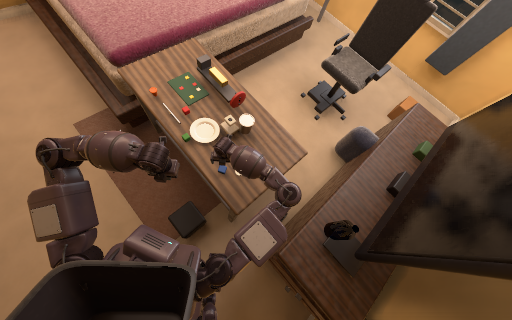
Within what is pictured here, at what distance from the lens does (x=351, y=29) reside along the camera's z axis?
3080mm

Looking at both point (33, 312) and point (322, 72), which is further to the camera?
point (322, 72)

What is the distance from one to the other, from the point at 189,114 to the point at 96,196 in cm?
120.7

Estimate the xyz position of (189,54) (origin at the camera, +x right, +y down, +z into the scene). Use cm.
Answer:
(-49.0, -77.7, 145.2)

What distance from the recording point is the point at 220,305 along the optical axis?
154.7 cm

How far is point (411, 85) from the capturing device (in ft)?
9.528

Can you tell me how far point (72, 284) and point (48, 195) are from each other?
0.931ft

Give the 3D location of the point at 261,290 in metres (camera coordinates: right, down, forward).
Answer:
(0.045, 1.079, 1.630)

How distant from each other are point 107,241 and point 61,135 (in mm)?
1115

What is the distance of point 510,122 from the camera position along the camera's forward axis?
3.365 feet

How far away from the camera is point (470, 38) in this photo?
214.4 cm

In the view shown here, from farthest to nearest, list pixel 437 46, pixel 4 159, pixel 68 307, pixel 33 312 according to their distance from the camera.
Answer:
pixel 437 46
pixel 4 159
pixel 68 307
pixel 33 312

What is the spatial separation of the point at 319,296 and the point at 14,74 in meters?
3.383

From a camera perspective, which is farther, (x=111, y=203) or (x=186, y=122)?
(x=111, y=203)

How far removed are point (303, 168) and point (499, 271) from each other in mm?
1602

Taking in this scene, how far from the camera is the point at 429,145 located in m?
1.625

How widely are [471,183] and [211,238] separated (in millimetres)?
1688

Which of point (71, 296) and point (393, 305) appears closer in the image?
point (71, 296)

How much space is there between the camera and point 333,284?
118.3 centimetres

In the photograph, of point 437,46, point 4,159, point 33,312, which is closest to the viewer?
point 33,312

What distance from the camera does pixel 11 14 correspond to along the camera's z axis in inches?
88.30

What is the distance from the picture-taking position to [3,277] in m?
1.406

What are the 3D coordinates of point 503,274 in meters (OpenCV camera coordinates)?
(0.672, 0.311, 0.535)
